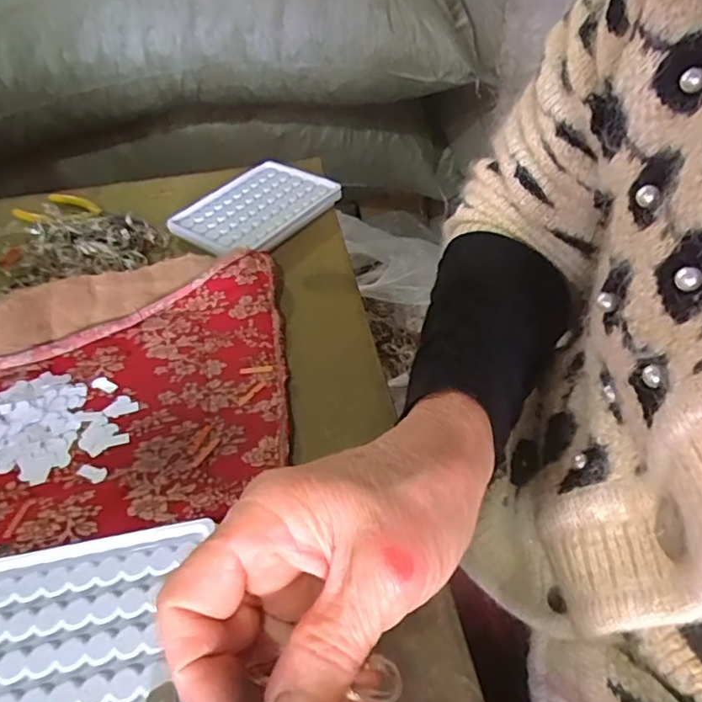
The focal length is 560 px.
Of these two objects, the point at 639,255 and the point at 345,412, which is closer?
the point at 639,255

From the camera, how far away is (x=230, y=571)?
17.1 centimetres

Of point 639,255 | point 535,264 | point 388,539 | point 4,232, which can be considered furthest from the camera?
point 4,232

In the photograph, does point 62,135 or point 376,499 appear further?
point 62,135

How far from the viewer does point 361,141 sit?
1.40 m

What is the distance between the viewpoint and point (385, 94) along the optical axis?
1157mm

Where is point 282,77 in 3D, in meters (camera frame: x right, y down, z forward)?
(-0.137, -0.545, 1.098)

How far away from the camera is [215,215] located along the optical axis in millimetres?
480

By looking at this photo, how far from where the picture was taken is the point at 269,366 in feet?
1.19

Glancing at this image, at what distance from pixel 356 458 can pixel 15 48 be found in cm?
92.9

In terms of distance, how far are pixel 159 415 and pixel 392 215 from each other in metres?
1.40

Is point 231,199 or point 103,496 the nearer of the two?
point 103,496

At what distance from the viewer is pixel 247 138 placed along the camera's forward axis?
128.3 cm

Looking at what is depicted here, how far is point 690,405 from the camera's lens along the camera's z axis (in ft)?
0.55

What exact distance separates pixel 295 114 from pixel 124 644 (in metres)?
1.20

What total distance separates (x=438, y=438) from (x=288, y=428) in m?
0.14

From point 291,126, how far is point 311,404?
1091 mm

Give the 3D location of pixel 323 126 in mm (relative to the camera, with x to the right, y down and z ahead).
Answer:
(-66, -536, 1319)

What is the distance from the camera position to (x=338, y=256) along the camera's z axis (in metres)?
0.46

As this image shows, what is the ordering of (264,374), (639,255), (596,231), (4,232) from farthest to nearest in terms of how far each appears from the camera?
1. (4,232)
2. (264,374)
3. (596,231)
4. (639,255)

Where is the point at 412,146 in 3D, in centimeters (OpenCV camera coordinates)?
(16.4, -54.3, 146.6)

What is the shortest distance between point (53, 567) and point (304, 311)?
0.23 metres

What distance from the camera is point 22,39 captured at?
2.690ft
